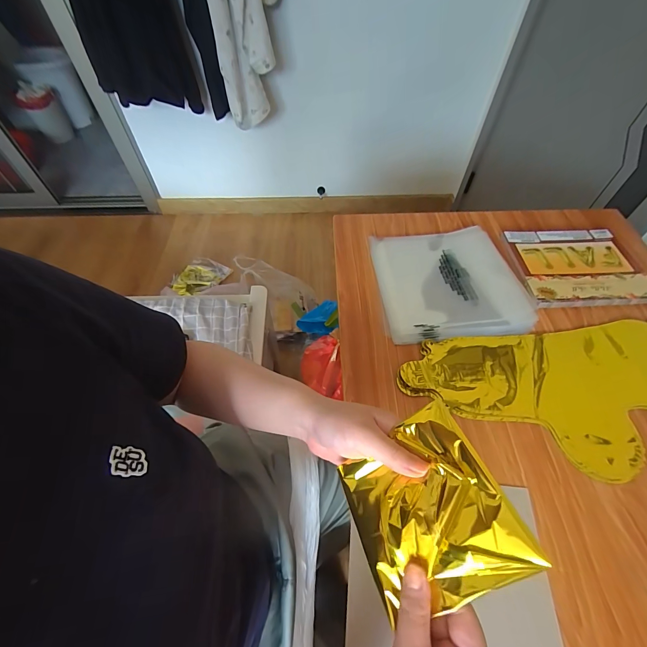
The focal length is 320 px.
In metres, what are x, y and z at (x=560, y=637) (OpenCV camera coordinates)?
(0.212, 0.284, 0.273)

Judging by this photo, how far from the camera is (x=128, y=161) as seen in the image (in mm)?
1697

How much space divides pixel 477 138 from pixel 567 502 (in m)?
1.591

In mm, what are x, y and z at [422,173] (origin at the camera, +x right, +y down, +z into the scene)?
(508, -766, 1697)

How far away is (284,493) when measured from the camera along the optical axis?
0.533m

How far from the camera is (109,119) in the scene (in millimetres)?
1488

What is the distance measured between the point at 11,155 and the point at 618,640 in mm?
2537

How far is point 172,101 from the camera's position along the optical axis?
1.267 meters

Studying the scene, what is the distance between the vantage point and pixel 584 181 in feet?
4.017

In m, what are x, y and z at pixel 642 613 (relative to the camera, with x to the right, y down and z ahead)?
(0.289, 0.265, 0.277)

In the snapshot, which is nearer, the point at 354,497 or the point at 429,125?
the point at 354,497

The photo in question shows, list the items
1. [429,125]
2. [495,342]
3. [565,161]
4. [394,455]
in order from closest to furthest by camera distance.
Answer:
1. [394,455]
2. [495,342]
3. [565,161]
4. [429,125]

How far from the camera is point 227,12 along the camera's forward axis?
1.121m

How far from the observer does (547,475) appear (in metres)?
0.354

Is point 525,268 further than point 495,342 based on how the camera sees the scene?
Yes

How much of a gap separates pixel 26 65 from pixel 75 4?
119.8 centimetres

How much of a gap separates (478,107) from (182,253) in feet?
5.293

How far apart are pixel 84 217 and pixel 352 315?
6.734 ft

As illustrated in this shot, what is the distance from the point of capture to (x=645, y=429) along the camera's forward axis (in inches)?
14.99

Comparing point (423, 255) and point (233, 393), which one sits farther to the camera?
point (423, 255)

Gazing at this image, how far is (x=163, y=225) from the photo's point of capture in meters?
1.848

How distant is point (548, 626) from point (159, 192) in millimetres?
2114

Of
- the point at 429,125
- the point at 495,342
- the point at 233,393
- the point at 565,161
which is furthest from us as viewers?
the point at 429,125
